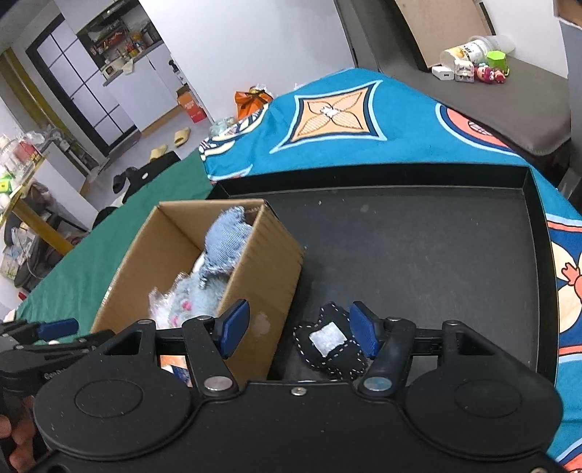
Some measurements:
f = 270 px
Input: Please report the distance between the lens and the surface at column 248, row 147. Give it in cm. Answer in JSON.
Output: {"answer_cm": 45.6}
Input: Please tell me the depth of the surface at column 451, row 177 as seen from the camera. Give it in cm. Answer in JSON.
Output: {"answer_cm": 24.8}
Input: Depth to the surface at column 156, row 235, please. Give it in cm. Answer in JSON.
Output: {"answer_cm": 27.0}
Input: What's the distance to the surface at column 108, row 79 from the camera position? Give it in cm. Answer in JSON.
Output: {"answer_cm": 168.2}
